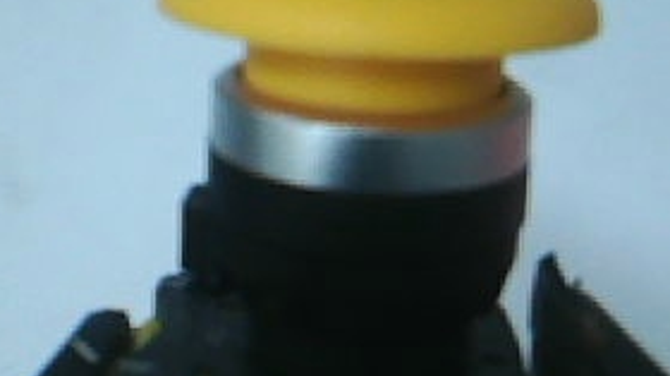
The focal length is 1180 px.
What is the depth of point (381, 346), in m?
0.10
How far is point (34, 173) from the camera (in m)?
0.34
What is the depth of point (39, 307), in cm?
33.5
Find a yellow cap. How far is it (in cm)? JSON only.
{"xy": [364, 27], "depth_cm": 9.2}
